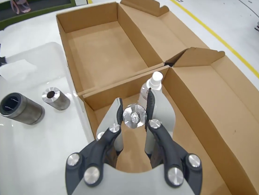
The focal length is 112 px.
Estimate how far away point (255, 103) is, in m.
0.313
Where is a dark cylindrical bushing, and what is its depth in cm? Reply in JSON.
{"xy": [21, 111], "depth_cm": 21.2}
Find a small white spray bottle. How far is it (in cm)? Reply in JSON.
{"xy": [156, 79], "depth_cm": 16.5}
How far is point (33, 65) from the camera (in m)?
0.253
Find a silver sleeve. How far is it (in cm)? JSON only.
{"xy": [55, 98], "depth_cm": 23.9}
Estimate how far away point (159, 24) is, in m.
0.437
